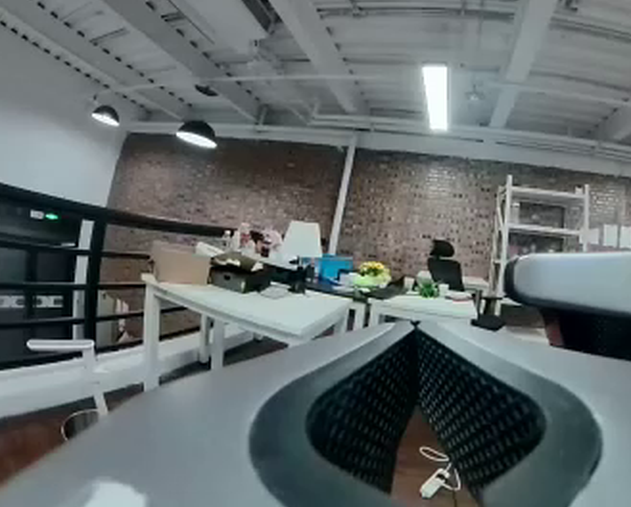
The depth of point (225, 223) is 498 centimeters.
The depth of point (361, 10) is 194 centimeters.
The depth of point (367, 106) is 379 centimeters.
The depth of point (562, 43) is 142 centimeters.
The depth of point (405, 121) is 319 centimeters.
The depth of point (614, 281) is 9 centimeters.
